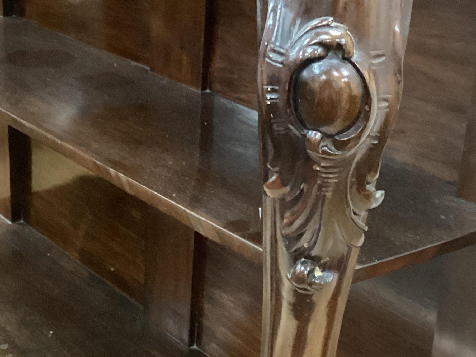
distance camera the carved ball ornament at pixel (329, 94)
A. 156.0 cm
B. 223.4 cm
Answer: A.
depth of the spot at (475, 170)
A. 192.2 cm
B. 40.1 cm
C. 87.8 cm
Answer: A.
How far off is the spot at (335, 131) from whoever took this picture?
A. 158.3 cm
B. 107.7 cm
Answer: A.
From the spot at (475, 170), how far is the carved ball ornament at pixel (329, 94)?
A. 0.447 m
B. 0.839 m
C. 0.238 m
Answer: A.
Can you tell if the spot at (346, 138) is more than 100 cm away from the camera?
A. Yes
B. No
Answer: A.
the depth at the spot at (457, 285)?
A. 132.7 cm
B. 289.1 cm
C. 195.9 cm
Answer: C.
